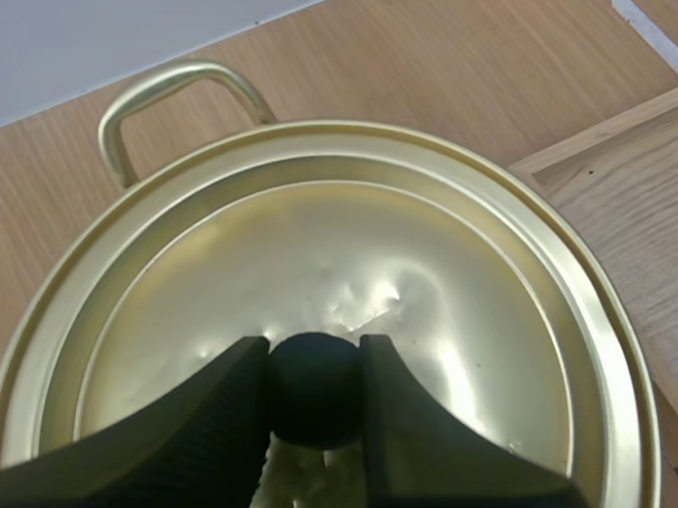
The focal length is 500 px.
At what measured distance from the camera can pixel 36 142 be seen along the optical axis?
25.8cm

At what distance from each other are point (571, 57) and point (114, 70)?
0.794 feet

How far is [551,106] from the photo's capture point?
0.803 feet

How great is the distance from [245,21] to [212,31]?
19mm

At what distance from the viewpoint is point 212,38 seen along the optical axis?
0.887 ft

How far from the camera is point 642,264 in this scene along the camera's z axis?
0.20 metres

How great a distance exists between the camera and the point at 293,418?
4.53 inches

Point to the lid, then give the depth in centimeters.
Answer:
(335, 259), 14.8 centimeters

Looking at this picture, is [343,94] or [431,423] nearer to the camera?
[431,423]

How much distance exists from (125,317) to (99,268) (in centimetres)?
1.6

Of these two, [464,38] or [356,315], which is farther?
[464,38]

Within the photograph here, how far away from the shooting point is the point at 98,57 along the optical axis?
264 millimetres

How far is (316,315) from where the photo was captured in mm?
143

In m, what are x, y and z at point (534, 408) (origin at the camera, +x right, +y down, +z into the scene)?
(0.051, 0.041, 0.130)

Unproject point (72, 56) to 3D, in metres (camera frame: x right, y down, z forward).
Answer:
(-0.139, -0.103, 0.263)

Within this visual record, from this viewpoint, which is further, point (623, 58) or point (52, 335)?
point (623, 58)

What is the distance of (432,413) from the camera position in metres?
0.08

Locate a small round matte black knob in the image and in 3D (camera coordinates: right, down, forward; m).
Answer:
(315, 395), at (-0.005, 0.031, 0.113)
